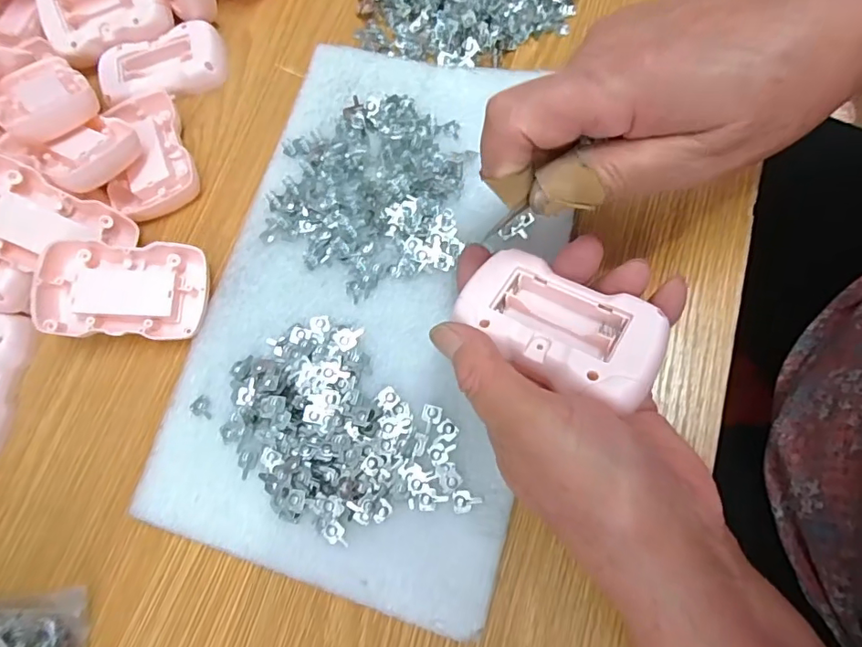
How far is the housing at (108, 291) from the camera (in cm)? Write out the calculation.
Endpoints: (31, 290), (209, 292)
True size ≈ 10.1 cm
Apparent size = √((209 − 31)² + (292 − 290)²) = 178 px
Focal length ≈ 520 px
Depth = focal length × true size ÷ apparent size = 520 × 10.1 ÷ 178 = 29.5 cm
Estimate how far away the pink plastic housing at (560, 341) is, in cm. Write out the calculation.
Endpoints: (461, 290), (659, 370)
True size ≈ 9.0 cm
Apparent size = √((659 − 461)² + (370 − 290)²) = 214 px
Depth = focal length × true size ÷ apparent size = 520 × 9.0 ÷ 214 = 21.9 cm
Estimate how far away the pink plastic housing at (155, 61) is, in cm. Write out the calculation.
Endpoints: (97, 71), (226, 52)
True size ≈ 8.9 cm
Apparent size = √((226 − 97)² + (71 − 52)²) = 130 px
Depth = focal length × true size ÷ apparent size = 520 × 8.9 ÷ 130 = 35.6 cm
